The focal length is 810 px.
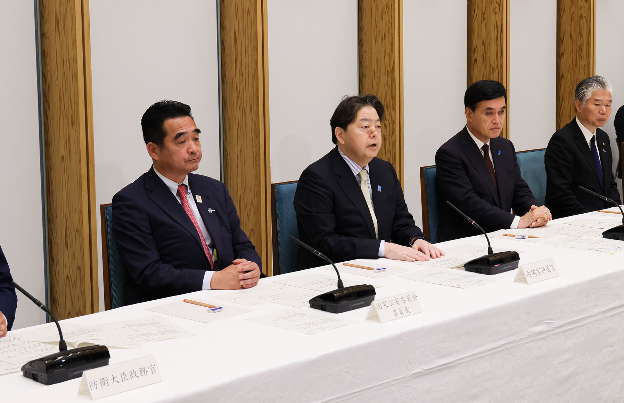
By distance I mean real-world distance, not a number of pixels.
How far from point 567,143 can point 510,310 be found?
7.49ft

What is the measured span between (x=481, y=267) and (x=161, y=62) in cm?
212

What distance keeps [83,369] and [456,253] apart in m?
1.60

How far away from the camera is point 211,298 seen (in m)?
2.38

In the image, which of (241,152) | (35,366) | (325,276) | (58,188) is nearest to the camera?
(35,366)

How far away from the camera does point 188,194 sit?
9.54 feet

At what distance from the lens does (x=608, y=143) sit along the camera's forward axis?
437cm

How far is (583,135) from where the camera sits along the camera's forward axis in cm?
430

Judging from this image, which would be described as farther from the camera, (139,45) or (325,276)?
(139,45)

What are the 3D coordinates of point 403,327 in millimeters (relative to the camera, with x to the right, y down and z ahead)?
(228, 312, 2002)

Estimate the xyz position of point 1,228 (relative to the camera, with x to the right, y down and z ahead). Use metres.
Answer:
(-1.36, 0.12, 3.58)

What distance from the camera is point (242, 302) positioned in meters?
2.32

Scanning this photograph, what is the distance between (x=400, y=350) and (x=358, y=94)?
9.92 feet

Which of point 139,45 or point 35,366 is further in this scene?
point 139,45

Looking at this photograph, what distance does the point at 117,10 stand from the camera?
12.5 ft

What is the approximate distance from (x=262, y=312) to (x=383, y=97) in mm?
2802

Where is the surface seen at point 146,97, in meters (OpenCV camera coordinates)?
(-0.81, -0.51, 3.95)

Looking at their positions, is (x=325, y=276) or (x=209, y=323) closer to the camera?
(x=209, y=323)

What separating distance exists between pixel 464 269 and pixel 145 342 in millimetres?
1147

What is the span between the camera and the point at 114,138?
387 centimetres

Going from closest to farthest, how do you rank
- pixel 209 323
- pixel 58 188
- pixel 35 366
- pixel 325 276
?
pixel 35 366, pixel 209 323, pixel 325 276, pixel 58 188

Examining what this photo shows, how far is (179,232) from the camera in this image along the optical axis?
281cm

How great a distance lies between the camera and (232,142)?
426cm
